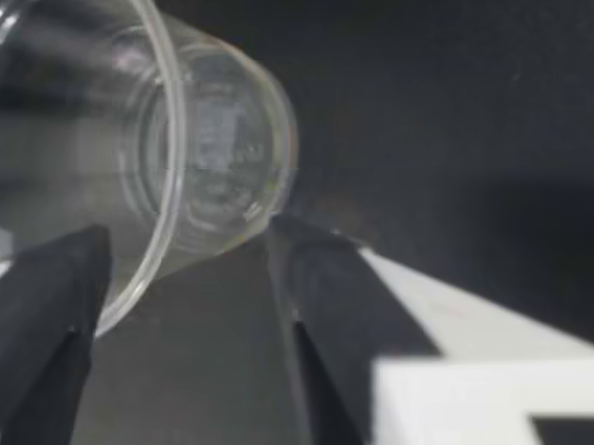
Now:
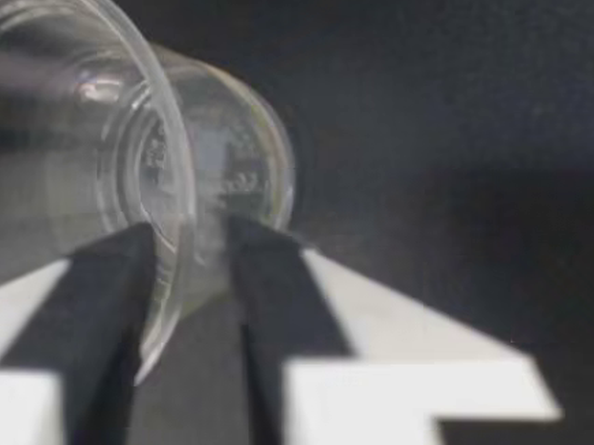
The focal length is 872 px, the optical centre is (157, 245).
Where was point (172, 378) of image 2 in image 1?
[184, 342]
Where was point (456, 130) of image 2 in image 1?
[448, 103]
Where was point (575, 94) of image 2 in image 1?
[556, 67]
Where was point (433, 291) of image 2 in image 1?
[423, 254]
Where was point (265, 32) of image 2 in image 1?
[279, 16]
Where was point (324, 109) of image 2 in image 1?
[329, 86]
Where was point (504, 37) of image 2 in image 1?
[493, 16]
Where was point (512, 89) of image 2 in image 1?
[499, 63]
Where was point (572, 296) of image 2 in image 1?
[550, 257]
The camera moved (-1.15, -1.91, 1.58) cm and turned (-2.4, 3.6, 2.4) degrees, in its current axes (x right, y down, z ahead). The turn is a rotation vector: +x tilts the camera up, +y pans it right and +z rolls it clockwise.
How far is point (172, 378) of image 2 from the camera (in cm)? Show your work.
In image 1: (184, 342)
Lens distortion: small
Corrected for the turn = (184, 342) rotated by (2.4, -3.6, -2.4) degrees = (132, 305)
Disparity in y = 305 - 378 = -73 px
Pixels from centre = 305 - 245 = 60 px
Depth = (focal length * move down - pixels from centre * move ahead) / disparity = (872 * (-1.91) - 60 * 1.58) / (-73) = (-1665.52 - 94.8) / (-73) = -1760.32 / (-73) = 24.1 cm
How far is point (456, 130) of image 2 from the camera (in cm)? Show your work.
In image 1: (448, 103)
Lens distortion: small
Corrected for the turn = (448, 103) rotated by (2.4, -3.6, -2.4) degrees = (383, 57)
Disparity in x = 383 - 456 = -73 px
Pixels from centre = 383 - 157 = 226 px
Depth = (focal length * move right - pixels from centre * move ahead) / disparity = (872 * (-1.15) - 226 * 1.58) / (-73) = (-1002.8 - 357.08) / (-73) = -1359.88 / (-73) = 18.6 cm
